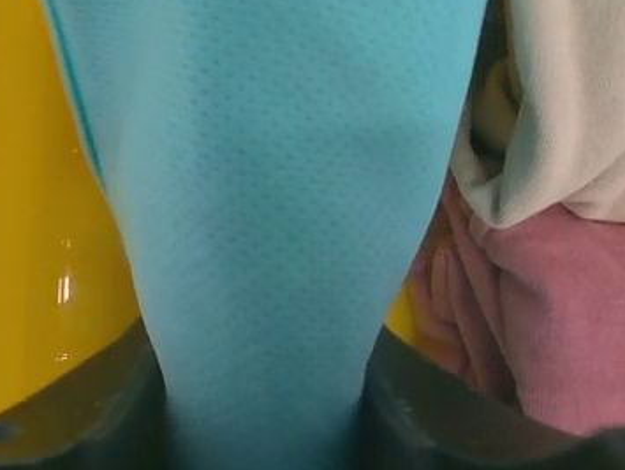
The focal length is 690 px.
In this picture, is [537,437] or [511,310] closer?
[537,437]

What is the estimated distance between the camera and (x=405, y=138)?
0.08 meters

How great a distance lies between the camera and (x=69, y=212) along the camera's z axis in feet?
0.47

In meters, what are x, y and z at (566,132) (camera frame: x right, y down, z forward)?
(0.045, -0.018, 0.123)

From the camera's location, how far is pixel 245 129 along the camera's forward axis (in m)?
0.08

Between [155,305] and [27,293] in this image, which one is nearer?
[155,305]

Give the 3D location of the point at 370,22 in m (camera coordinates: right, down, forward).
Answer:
(0.006, -0.024, 0.077)

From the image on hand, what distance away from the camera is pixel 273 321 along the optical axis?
0.282 ft

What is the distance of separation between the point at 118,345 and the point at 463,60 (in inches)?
2.53

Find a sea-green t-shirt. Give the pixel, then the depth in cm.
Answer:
(279, 132), 7.8 cm

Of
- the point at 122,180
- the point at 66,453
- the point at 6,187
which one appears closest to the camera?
the point at 66,453

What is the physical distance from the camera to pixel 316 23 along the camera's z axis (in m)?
0.07

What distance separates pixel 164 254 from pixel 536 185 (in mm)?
75

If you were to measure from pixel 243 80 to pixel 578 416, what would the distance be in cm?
10.0

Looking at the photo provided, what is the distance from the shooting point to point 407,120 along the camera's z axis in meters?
0.08

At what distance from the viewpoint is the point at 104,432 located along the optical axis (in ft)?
0.24

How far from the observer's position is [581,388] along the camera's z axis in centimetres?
13.6
